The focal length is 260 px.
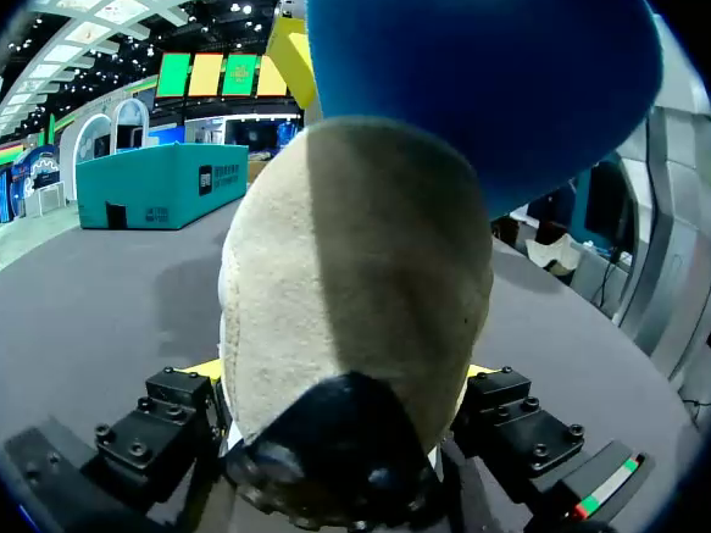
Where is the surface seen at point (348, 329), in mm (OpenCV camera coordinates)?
(-1, 12, 49)

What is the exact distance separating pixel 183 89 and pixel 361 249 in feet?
18.844

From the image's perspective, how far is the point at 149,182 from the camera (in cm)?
29.8

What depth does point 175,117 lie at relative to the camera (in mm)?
3507

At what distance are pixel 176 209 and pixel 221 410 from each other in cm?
37.6

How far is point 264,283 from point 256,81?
5.445 metres

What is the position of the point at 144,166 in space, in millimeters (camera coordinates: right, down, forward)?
(-334, -160, 284)

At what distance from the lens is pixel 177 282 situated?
203 millimetres

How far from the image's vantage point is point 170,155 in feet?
0.949

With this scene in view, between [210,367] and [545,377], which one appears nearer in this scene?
[210,367]

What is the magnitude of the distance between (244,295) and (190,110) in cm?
561.4

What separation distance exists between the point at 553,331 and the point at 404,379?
23.2 centimetres

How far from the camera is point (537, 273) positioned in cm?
32.9

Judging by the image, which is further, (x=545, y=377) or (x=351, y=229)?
(x=545, y=377)

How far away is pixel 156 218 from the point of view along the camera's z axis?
324 millimetres

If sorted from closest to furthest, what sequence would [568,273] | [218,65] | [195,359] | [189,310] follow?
1. [195,359]
2. [189,310]
3. [568,273]
4. [218,65]

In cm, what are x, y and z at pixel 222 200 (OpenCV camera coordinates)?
(-29.2, -14.6, 50.3)

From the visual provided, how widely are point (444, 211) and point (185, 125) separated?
18.279 ft

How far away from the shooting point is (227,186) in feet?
1.696

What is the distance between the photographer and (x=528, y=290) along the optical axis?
0.880 ft

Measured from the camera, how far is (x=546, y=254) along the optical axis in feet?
5.561

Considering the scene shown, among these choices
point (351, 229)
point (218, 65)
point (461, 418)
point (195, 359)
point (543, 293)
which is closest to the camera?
point (351, 229)

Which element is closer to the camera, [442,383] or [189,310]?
[442,383]
